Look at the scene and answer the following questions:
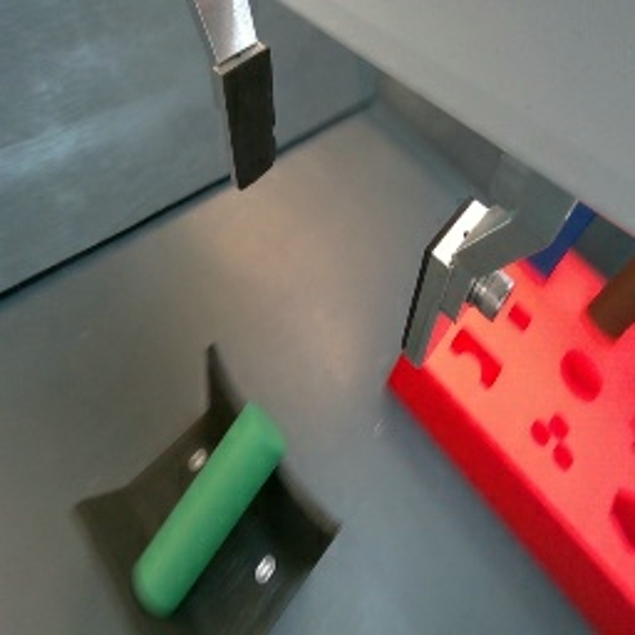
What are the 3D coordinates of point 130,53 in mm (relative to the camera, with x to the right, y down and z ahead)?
(-175, -193, 373)

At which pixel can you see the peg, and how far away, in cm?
(214, 504), 21.9 cm

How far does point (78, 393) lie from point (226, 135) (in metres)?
0.232

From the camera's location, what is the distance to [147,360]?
0.323m

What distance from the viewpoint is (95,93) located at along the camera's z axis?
0.355 metres

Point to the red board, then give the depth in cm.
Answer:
(494,460), 29.8 cm

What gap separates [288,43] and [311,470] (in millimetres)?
391

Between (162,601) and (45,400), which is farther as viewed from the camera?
(45,400)

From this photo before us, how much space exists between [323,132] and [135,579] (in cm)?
44.1

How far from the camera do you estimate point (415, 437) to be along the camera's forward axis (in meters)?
0.339

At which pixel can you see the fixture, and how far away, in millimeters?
(120, 529), 243 millimeters

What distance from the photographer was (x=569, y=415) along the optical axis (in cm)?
31.9

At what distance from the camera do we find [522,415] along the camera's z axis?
0.309m

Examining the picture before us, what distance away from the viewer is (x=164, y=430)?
30.0 cm

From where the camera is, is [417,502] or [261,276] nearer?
[417,502]

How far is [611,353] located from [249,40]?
1.286 feet

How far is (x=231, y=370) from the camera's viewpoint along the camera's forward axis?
1.097ft

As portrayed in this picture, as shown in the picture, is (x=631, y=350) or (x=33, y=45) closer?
(x=33, y=45)

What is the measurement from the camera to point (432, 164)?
535 mm

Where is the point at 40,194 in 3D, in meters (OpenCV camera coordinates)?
(-0.233, -0.080, 0.331)
